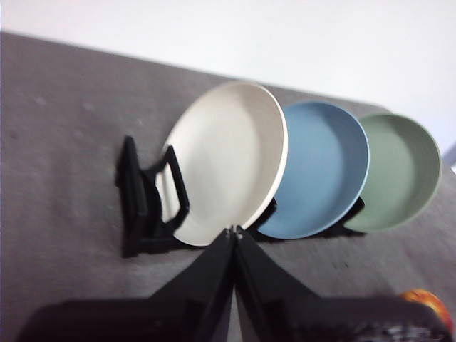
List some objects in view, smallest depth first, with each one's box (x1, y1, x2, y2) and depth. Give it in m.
- black dish rack: [115, 136, 364, 257]; 0.377 m
- white plate: [156, 81, 288, 246]; 0.408 m
- blue plate: [259, 102, 369, 239]; 0.434 m
- green plate: [345, 113, 441, 232]; 0.511 m

